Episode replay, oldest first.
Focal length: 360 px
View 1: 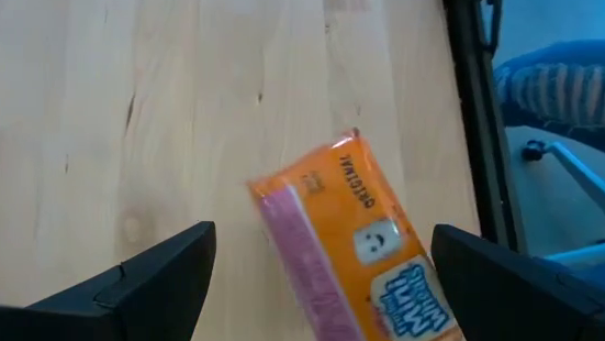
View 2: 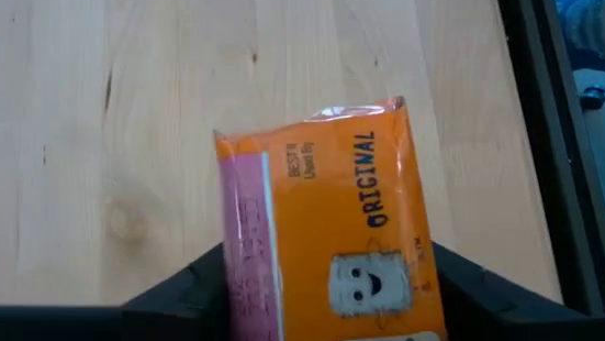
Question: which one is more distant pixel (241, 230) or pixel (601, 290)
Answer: Between pixel (241, 230) and pixel (601, 290), the one lying at greater depth is pixel (601, 290).

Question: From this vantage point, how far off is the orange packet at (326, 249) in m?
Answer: Judging by eye, the orange packet at (326, 249) is 0.063m from the camera.

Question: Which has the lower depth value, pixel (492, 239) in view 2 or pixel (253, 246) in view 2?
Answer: Of pixel (253, 246) in view 2 and pixel (492, 239) in view 2, the one nearer the lens is pixel (253, 246) in view 2.

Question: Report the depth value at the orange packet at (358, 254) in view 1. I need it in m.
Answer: Relative to the camera, the orange packet at (358, 254) in view 1 sits at a depth of 0.103m.

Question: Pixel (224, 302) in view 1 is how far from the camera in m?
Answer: The camera sees pixel (224, 302) in view 1 at a depth of 0.212m.

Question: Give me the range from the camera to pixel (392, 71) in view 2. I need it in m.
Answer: The camera's distance to pixel (392, 71) in view 2 comes out to 0.205m.

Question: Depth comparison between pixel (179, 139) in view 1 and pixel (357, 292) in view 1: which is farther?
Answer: Of pixel (179, 139) in view 1 and pixel (357, 292) in view 1, the more distant from the viewpoint is pixel (179, 139) in view 1.

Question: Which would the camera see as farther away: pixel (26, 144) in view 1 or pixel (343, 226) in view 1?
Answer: In terms of distance to the camera, between pixel (26, 144) in view 1 and pixel (343, 226) in view 1 the larger belongs to pixel (26, 144) in view 1.

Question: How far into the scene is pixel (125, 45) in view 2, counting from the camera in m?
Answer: Pixel (125, 45) in view 2 has a depth from the camera of 0.211m.

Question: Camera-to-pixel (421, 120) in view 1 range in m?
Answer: Seen from the camera, pixel (421, 120) in view 1 lies at a depth of 0.257m.

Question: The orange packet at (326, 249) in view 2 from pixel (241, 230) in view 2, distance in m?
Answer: Between the orange packet at (326, 249) in view 2 and pixel (241, 230) in view 2, the distance is 0.016m.

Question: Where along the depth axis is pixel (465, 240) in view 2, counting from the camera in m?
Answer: The camera's distance to pixel (465, 240) in view 2 comes out to 0.186m.

